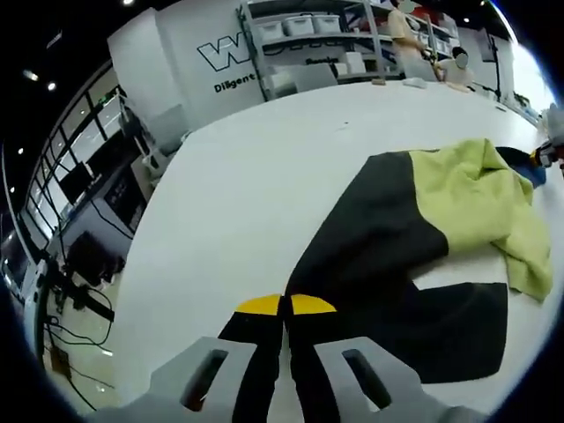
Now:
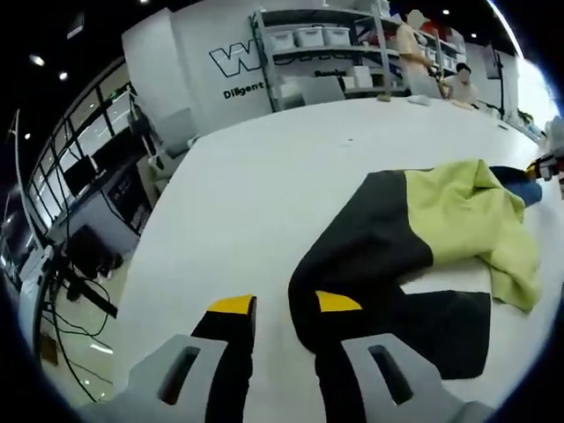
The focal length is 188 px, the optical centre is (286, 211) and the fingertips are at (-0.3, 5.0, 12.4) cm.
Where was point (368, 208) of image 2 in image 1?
[372, 193]
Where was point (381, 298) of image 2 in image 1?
[390, 294]
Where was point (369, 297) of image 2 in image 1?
[378, 293]
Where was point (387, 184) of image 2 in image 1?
[391, 167]
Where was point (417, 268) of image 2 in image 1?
[431, 259]
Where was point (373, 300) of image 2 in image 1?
[381, 296]
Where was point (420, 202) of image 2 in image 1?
[428, 184]
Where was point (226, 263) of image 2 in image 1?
[219, 261]
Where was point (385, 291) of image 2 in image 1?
[395, 286]
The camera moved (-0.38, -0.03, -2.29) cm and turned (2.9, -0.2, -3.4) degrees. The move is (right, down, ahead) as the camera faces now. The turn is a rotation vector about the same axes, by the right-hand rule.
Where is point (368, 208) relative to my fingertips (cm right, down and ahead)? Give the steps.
In image 1: (372, 193)
Lens distortion: small
Corrected for the turn = (372, 193) rotated by (-2.9, 0.2, 3.4) degrees = (373, 208)
Parallax in x = 373 - 368 = 5 px, too small to triangulate
Depth by eye: about 20.6 cm
Right of the camera: about 9.7 cm
Down from the camera: about -0.4 cm
Offset = (right, down, depth) - fingertips = (9.7, -0.4, 20.6) - (-0.3, 5.0, 12.4) = (10.0, -5.4, 8.2) cm
Between the fingers? no
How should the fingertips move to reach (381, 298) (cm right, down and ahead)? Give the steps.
In image 1: (390, 294)
Lens distortion: too large to triangulate
Depth by eye: about 13.3 cm
Right of the camera: about 8.1 cm
Down from the camera: about 7.4 cm
Offset = (right, down, depth) - fingertips = (8.1, 7.4, 13.3) - (-0.3, 5.0, 12.4) = (8.4, 2.4, 0.9) cm
Between the fingers? no
